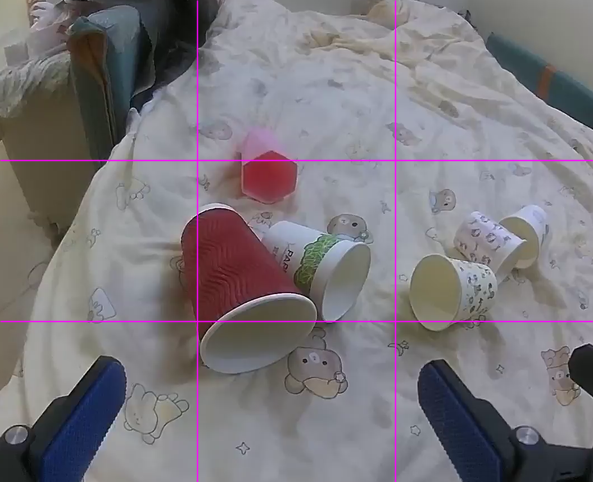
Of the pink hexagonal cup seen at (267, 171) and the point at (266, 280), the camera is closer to the point at (266, 280).
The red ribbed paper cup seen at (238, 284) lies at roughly 0.22 meters from the camera.
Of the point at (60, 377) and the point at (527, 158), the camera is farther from the point at (527, 158).
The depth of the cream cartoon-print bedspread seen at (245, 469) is 0.18 meters.
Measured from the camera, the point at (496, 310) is 0.33 meters away.
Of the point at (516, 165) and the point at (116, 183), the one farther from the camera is the point at (516, 165).
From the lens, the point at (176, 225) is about 0.32 meters away.
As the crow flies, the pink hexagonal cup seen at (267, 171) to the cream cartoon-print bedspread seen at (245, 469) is 0.29 meters.
